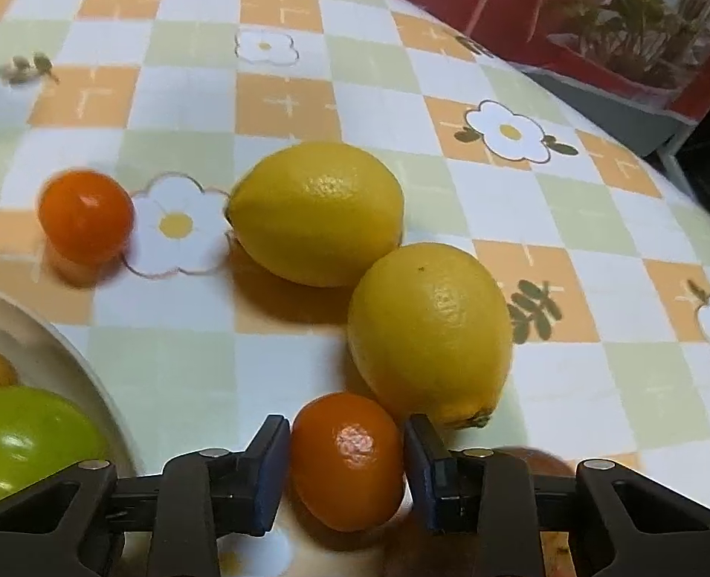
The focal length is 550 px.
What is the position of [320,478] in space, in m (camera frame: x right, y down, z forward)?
(-0.009, 0.050, 0.141)

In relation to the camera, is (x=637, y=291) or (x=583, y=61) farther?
(x=583, y=61)

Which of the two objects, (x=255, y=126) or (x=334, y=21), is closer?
(x=255, y=126)

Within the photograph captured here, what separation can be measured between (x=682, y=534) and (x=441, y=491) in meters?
0.049

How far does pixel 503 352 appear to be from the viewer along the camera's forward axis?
0.579 ft

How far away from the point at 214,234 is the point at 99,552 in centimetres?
17.4

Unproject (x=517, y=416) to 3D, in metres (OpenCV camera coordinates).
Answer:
(0.066, 0.051, 0.214)

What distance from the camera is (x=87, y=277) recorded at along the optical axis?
8.07 inches

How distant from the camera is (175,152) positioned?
9.87 inches

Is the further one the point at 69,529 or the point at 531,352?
the point at 531,352

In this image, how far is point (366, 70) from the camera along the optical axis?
32.4 centimetres

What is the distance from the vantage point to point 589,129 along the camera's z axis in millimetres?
358

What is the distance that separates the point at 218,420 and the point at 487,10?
34.48 inches

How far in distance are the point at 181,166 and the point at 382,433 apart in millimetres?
164

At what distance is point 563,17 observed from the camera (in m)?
0.851

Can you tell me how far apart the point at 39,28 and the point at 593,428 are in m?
0.387

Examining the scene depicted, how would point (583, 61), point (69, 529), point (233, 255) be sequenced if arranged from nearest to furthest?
point (69, 529), point (233, 255), point (583, 61)

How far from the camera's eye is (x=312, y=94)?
29.8 cm

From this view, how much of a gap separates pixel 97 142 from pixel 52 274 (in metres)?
0.078

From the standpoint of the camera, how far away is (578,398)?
225 millimetres

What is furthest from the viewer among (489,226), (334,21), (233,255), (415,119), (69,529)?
(334,21)

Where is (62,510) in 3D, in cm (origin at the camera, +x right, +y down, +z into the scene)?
(-4.8, 3.7, 7.8)

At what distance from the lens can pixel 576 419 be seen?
219 millimetres
